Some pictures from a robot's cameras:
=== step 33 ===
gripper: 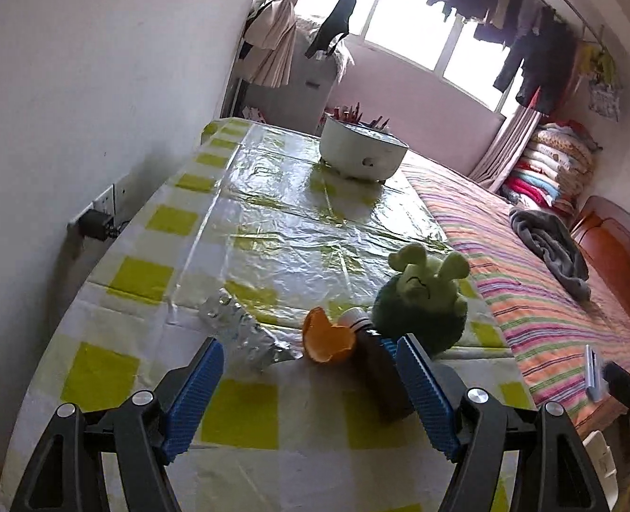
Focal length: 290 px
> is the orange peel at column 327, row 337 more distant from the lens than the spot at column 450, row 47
no
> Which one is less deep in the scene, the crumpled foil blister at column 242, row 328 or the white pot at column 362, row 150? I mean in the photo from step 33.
crumpled foil blister
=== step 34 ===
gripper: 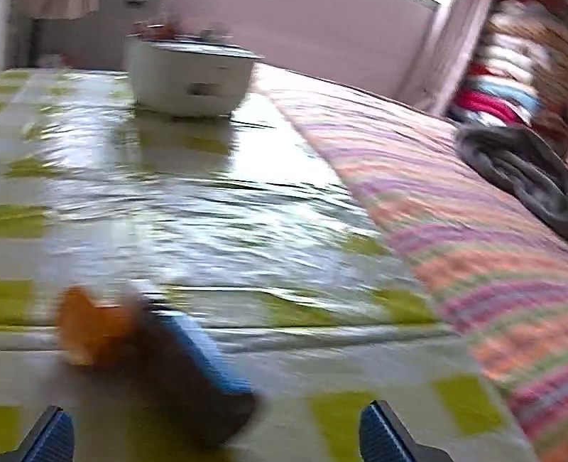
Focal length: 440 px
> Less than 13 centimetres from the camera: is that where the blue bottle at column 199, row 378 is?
no
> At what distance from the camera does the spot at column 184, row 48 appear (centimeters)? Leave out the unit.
60.0
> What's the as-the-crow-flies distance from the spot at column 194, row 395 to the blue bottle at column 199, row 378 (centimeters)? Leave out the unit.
0.9
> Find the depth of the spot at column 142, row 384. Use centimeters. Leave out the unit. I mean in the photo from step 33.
17.1
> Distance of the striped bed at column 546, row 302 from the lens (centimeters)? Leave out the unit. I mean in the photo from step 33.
52.0
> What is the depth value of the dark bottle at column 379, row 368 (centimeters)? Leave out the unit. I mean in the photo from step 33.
22.2
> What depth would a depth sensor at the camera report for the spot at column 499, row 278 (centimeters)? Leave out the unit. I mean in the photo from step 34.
49.1
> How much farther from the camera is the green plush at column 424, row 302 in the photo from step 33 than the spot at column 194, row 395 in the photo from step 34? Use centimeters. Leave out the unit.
5.6
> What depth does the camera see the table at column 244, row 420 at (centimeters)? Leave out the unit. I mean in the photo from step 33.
18.2
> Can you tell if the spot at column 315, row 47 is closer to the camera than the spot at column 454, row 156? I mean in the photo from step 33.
yes
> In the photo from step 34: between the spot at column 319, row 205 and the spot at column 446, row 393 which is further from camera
spot at column 319, row 205
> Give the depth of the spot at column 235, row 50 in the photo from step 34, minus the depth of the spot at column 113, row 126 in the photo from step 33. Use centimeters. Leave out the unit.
25.3
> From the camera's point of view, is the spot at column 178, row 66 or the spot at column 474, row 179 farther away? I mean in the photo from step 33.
spot at column 474, row 179
